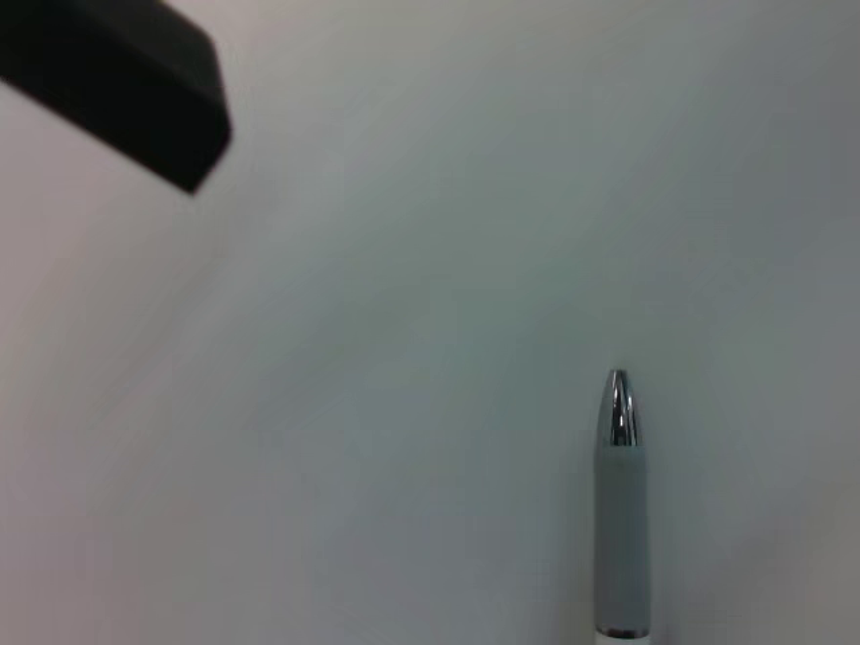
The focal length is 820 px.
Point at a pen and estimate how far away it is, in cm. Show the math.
Position in the image: (616, 518)
Edges: (594, 507), (647, 507)
Size in pixels = 647 - 594 = 53 px
Actual size: about 1.2 cm
Depth = focal length * actual size / size in pixels = 820 * 1.2 / 53 = 18.6 cm
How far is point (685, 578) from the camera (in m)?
0.187
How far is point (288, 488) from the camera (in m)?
0.204
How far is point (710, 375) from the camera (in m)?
0.187
